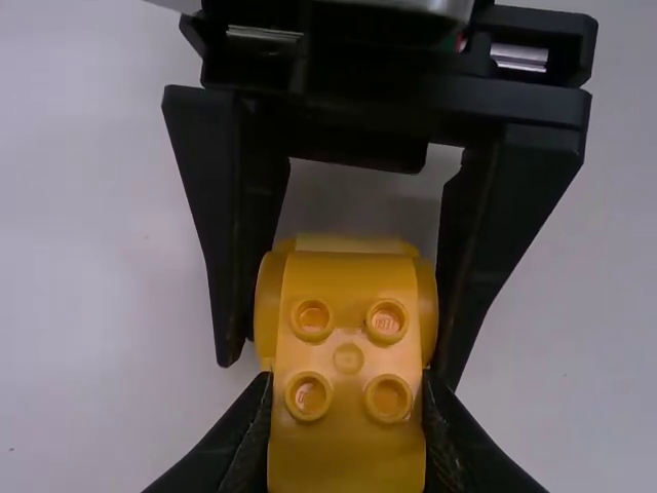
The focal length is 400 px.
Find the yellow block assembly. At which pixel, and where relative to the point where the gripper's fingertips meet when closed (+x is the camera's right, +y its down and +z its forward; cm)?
(348, 350), offset (0.2, -1.2, -0.5)

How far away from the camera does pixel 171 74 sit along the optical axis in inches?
7.59

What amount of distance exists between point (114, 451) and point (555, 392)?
0.149 metres

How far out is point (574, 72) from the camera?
94mm

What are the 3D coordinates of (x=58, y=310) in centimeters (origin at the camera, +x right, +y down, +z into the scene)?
(-10.2, 2.2, 14.5)

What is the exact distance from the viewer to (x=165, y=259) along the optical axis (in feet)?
0.506

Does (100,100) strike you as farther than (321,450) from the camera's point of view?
Yes

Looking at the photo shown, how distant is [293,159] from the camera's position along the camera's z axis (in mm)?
175

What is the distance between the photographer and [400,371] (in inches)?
3.49

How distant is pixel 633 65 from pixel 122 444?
0.936 ft

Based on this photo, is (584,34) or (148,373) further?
(148,373)

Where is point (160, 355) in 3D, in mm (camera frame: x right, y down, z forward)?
(-62, 37, 140)

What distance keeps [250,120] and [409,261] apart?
5.4 cm

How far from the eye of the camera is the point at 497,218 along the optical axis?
0.097 metres

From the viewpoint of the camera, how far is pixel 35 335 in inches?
5.56

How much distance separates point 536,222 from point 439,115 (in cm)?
3.5

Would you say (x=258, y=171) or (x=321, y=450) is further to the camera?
(x=258, y=171)

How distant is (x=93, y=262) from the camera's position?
0.153 m
